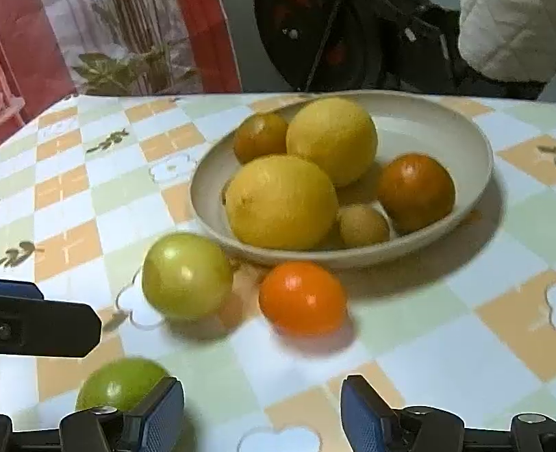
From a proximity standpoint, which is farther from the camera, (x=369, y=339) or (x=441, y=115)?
(x=441, y=115)

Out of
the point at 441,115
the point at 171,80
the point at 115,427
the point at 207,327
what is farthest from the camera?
the point at 171,80

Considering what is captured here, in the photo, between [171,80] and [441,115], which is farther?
[171,80]

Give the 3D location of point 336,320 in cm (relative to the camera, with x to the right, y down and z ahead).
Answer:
(2.7, 4.3, 23.3)

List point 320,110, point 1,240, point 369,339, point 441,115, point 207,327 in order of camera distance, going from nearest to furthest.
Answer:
1. point 369,339
2. point 207,327
3. point 320,110
4. point 441,115
5. point 1,240

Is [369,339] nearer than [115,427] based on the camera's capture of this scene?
No

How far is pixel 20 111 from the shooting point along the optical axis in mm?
938

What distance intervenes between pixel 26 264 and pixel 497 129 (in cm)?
37.5

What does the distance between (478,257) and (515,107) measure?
0.199 m

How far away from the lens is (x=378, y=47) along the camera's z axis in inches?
46.21

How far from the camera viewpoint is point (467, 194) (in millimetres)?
285

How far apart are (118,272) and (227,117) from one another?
212 mm

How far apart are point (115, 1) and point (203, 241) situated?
91.3cm

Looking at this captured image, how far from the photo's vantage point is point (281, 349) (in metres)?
0.244

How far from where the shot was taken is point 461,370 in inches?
8.30

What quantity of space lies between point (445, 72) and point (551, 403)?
0.956 metres

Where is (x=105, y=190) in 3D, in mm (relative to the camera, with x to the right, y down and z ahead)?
(-145, -32, 414)

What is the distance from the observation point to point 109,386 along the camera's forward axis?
193 mm

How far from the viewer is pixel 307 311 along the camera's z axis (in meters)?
0.231

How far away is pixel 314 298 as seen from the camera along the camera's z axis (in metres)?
0.231

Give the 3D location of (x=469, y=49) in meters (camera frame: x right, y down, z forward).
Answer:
(0.300, -0.281, 0.731)

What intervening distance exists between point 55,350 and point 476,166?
10.11 inches

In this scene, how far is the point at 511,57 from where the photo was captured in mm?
681
